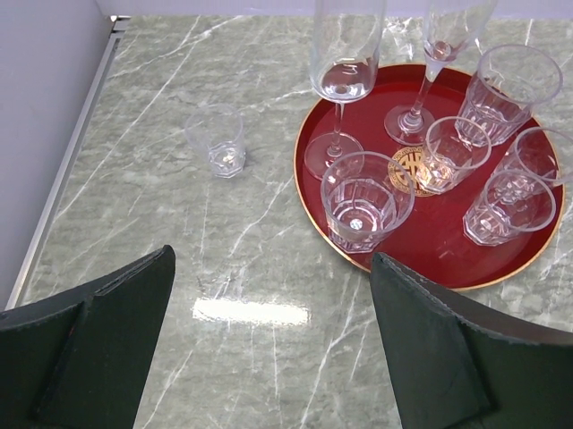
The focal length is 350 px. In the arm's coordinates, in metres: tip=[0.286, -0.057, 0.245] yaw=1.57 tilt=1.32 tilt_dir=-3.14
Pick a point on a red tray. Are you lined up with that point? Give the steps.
Red tray: at (431, 243)
Where the gripper would land if lowered straight down: (285, 330)
Offset right in the image ≈ 0.161 m
Offset up in the image ≈ 0.092 m
Image right, in the arm's axes = (cos(yaw), sin(yaw)) = (cos(1.57), sin(1.57)) = (0.001, 1.000)
Image up, in the arm's axes = (-sin(yaw), cos(yaw)) = (-1.000, 0.001)
Move = offset right * image right + offset up * image up = 0.161 * (0.001, 1.000) + 0.092 * (-1.000, 0.001) = (-0.092, 0.161) m
New position = tip + move = (0.286, -0.057) + (-0.092, 0.161) = (0.194, 0.104) m
Length of the move = sqrt((-0.092)^2 + 0.161^2) = 0.185 m
Lined up (within 0.02 m)? 0.185 >= 0.02, so no
